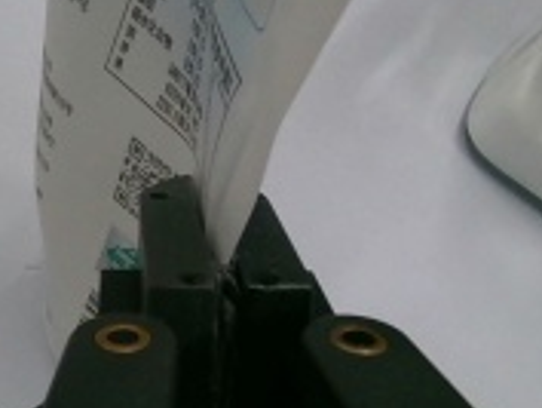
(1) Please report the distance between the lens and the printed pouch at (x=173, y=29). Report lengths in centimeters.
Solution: 10.9 cm.
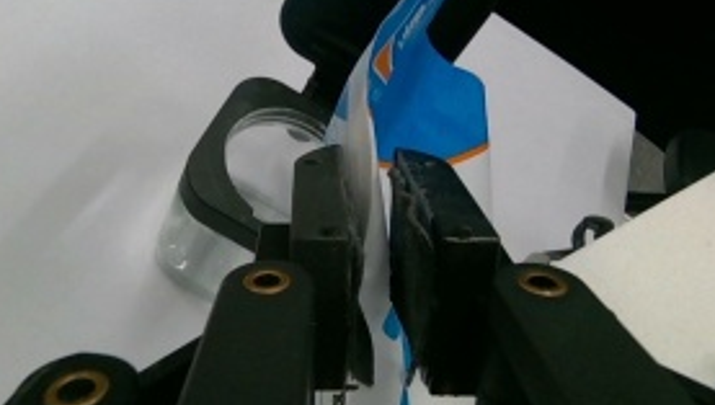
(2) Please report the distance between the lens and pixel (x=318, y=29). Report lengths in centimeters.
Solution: 23.5 cm.
